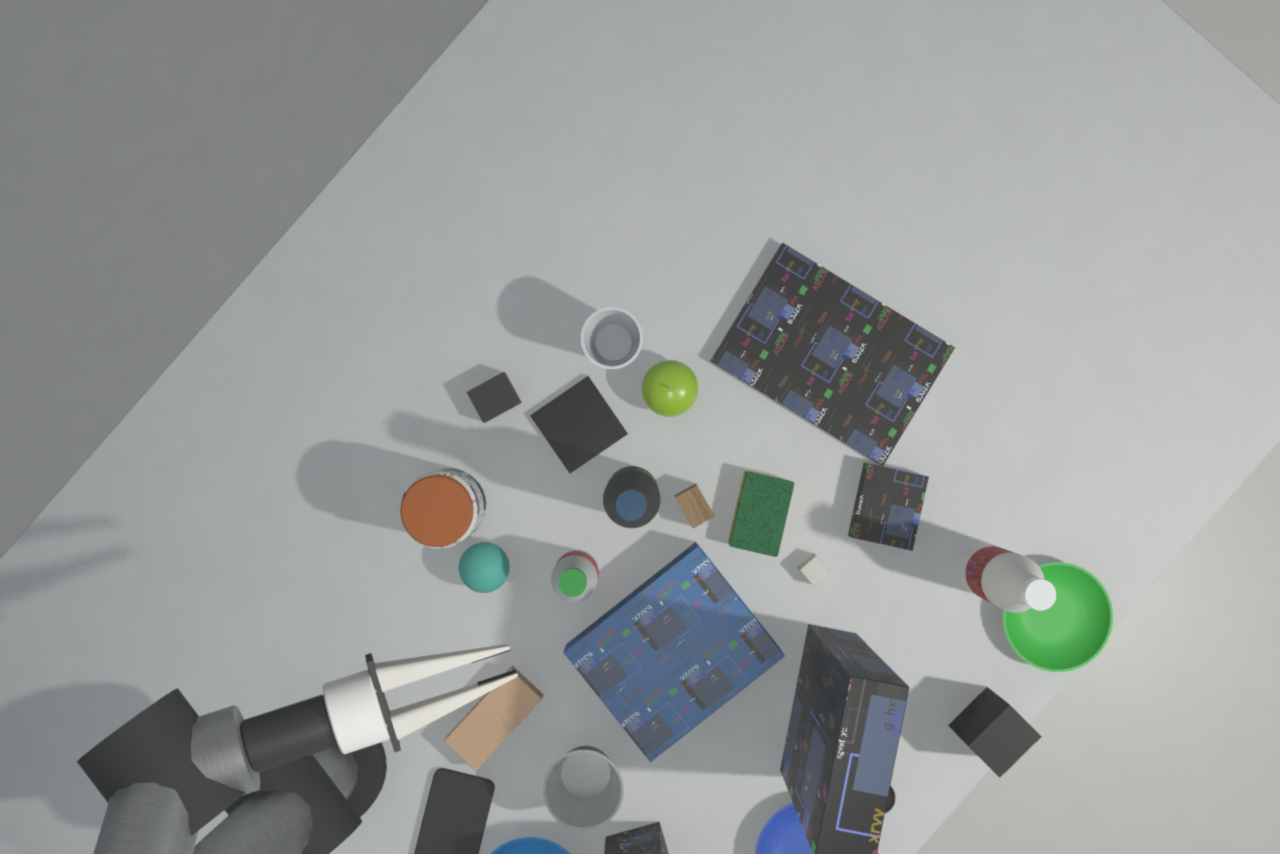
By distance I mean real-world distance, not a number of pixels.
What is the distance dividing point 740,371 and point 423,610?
0.450m

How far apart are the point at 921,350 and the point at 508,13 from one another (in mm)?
602

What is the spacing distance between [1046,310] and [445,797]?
87.6cm

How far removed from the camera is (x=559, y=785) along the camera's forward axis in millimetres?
1605

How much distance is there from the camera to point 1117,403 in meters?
1.621

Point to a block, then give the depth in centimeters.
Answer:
(694, 505), 158.4 centimeters

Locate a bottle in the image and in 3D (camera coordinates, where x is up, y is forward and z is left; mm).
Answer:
[575, 576], at (-159, 1516, 68)

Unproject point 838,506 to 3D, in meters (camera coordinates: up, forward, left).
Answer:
(-0.090, 1.622, -0.225)

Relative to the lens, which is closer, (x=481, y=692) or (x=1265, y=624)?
(x=481, y=692)

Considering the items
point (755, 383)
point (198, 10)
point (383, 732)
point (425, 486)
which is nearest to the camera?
point (383, 732)

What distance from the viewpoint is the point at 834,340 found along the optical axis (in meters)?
1.605

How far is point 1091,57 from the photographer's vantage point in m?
1.618

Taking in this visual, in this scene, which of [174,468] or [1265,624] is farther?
[1265,624]

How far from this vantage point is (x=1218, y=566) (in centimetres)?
224.4

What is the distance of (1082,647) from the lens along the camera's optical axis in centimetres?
160.9

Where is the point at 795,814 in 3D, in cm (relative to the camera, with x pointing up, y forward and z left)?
(-43.8, 161.5, -17.6)

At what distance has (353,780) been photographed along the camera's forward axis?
5.146 feet

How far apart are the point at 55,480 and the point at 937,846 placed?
1500mm

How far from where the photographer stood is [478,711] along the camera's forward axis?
159.5 cm
